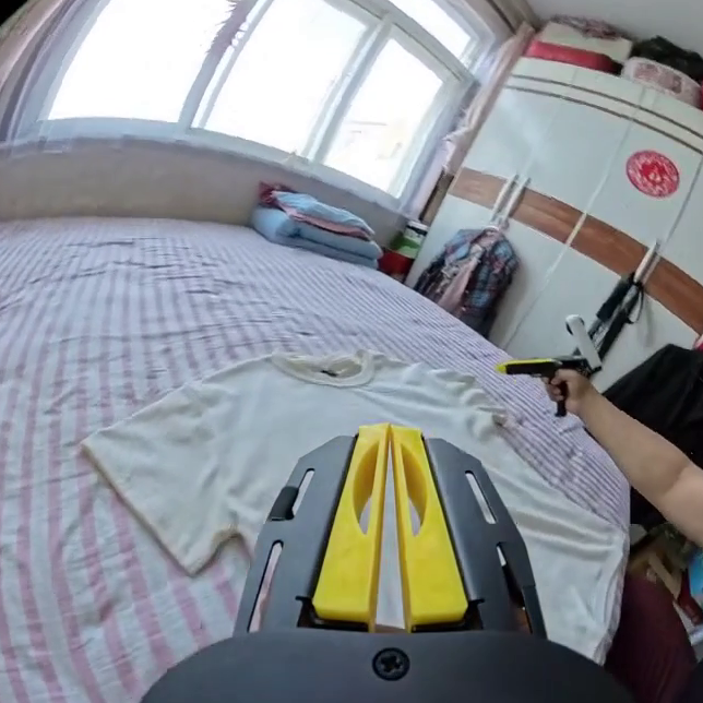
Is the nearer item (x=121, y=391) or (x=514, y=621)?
(x=514, y=621)

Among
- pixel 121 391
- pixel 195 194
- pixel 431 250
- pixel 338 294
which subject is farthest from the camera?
pixel 431 250

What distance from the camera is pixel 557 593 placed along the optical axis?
23.7 centimetres

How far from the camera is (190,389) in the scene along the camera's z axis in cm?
36.8

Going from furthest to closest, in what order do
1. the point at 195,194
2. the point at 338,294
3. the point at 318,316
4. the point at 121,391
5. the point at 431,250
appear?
the point at 431,250
the point at 195,194
the point at 338,294
the point at 318,316
the point at 121,391

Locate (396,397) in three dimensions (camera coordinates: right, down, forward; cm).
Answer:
(7.9, 7.9, 52.8)

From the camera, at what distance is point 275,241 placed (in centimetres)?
131.9

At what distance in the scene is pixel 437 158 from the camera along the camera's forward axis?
2.130 metres

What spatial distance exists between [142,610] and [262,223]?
60.65 inches

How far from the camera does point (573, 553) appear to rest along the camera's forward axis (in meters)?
0.302

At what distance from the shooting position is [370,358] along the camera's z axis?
605mm

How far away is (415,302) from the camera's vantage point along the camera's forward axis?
121.9cm

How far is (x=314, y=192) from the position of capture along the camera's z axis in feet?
5.629

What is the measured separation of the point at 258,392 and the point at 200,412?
88 mm

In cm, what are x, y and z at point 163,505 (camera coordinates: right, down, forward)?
(-17.7, 12.8, 22.8)

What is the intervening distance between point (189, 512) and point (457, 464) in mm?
255

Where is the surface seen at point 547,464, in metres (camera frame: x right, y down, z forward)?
(0.397, 0.211, 0.510)

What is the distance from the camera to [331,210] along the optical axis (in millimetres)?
1407

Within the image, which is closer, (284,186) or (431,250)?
(284,186)

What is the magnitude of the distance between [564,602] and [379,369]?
0.494 metres

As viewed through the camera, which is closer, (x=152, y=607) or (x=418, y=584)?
(x=418, y=584)

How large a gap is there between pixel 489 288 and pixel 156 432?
1.654m

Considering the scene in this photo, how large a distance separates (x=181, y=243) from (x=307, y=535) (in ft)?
3.601
